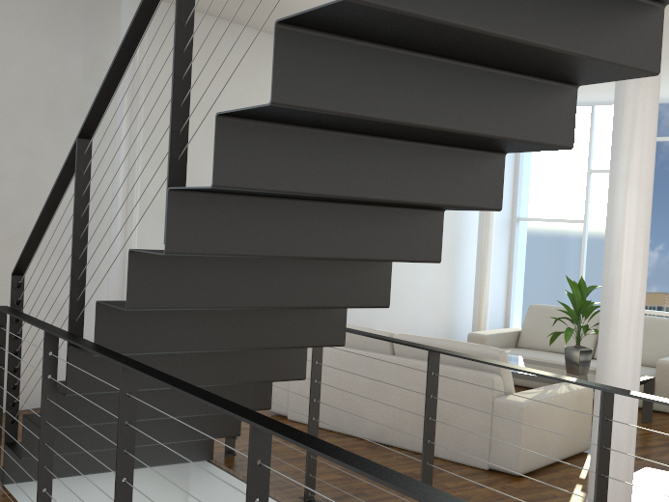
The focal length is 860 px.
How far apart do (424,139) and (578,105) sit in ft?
21.6

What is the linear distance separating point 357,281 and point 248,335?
409mm

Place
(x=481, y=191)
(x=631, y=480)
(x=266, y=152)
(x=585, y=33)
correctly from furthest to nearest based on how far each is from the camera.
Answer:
(x=631, y=480) > (x=481, y=191) > (x=266, y=152) > (x=585, y=33)

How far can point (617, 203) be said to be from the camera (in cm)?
293

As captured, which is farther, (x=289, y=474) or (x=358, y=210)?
(x=289, y=474)

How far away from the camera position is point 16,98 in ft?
14.9

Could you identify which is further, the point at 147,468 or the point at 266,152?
the point at 147,468

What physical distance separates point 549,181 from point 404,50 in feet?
23.0

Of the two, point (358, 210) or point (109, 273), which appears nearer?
point (358, 210)

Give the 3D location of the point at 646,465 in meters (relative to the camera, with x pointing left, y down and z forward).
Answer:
(-1.54, 1.06, 4.21)

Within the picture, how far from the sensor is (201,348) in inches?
108

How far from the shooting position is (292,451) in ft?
13.5

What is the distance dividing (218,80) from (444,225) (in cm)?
297

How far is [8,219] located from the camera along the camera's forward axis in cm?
453

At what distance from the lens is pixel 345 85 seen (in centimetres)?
183

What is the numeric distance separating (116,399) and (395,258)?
4.05 feet

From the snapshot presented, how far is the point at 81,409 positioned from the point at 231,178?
147 cm

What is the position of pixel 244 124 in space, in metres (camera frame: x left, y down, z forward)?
(0.21, -0.29, 1.97)

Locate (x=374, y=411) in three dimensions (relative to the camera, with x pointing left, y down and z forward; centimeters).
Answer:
(-20, 82, 438)

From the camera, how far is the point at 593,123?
8.31 meters

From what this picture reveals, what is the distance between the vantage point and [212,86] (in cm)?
557

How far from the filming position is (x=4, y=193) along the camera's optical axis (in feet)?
14.8

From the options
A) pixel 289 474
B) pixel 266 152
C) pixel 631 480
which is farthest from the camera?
pixel 289 474
